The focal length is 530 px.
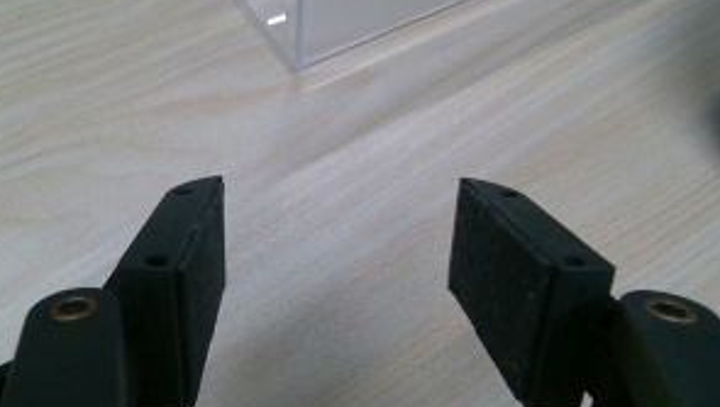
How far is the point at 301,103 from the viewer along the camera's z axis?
0.160 metres

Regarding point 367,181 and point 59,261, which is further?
point 367,181

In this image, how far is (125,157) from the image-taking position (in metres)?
0.142

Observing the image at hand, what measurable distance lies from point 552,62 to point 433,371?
0.369ft

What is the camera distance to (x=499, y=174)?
156 millimetres

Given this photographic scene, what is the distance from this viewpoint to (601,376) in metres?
0.076

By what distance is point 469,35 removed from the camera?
18.4 centimetres

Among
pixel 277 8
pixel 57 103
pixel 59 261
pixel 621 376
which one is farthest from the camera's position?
pixel 277 8

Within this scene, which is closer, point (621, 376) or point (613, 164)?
point (621, 376)

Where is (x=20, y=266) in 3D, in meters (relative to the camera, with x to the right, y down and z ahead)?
(-0.084, 0.016, 0.122)

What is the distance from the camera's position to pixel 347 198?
145 millimetres

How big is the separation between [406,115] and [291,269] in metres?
0.061

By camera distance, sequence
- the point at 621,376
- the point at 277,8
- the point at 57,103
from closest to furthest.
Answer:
1. the point at 621,376
2. the point at 57,103
3. the point at 277,8

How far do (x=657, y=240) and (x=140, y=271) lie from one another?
13.7cm

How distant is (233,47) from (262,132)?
0.035m

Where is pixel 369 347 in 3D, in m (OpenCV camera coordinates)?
(0.002, 0.034, 0.125)

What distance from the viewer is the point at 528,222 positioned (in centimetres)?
8.6

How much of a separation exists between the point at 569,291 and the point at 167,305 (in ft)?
0.182

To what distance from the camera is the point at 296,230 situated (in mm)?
138

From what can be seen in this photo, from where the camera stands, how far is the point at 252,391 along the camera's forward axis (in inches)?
4.57

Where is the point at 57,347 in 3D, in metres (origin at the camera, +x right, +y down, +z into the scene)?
(-0.036, 0.017, 0.060)

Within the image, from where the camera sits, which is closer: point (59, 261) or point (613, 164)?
point (59, 261)

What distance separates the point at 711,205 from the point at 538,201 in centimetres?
5.0
